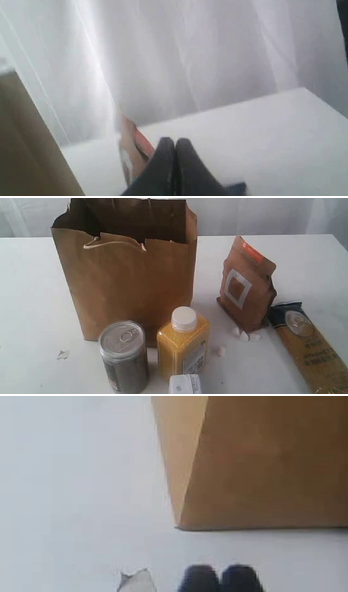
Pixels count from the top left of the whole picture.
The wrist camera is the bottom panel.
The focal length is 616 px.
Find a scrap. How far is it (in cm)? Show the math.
Pixel: (136, 585)
Opposite edges: (117, 590), (153, 583)
Span in pixels = √((153 − 117)² + (590 − 583)²) = 37 px
Actual span ≈ 1.9 cm
Distance from the camera = focal length × actual span / span in pixels = 616 × 1.9 / 37 = 31.6 cm
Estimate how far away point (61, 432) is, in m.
0.421
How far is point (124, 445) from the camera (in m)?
0.423
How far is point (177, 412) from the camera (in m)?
0.369
